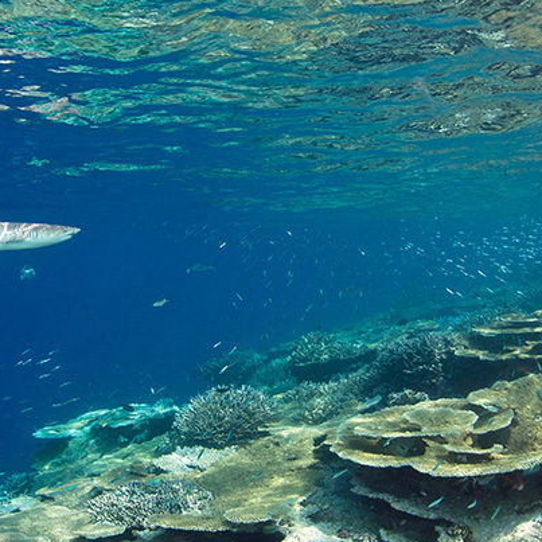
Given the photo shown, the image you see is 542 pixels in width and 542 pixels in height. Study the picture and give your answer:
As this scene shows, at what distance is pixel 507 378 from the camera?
9944 millimetres

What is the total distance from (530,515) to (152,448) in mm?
8786

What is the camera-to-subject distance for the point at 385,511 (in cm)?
561

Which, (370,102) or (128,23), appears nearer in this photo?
(128,23)

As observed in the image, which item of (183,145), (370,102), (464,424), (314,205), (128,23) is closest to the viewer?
(464,424)

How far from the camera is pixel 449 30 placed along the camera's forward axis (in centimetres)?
1569

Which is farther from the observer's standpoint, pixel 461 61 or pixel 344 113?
pixel 344 113

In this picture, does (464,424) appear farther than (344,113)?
No

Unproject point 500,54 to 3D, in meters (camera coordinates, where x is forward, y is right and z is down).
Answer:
(17.43, 7.64, -7.16)

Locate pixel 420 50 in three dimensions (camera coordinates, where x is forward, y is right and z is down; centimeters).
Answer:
(1690, 482, -711)

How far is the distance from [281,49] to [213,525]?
1475 centimetres

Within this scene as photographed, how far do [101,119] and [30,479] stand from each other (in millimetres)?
15293

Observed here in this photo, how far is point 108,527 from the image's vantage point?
20.3ft

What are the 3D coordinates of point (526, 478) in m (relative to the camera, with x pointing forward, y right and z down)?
(5.30, 2.73, 2.22)

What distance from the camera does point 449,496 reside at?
5282 millimetres

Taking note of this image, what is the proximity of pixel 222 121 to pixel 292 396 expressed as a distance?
563 inches

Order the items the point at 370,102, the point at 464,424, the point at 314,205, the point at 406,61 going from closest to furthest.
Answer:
the point at 464,424
the point at 406,61
the point at 370,102
the point at 314,205

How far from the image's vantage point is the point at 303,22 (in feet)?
49.2

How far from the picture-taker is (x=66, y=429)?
565 inches

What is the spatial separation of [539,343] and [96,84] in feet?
53.7

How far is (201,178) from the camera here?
33766 millimetres

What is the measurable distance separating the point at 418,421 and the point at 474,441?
65cm

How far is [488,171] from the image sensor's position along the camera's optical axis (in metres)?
36.4
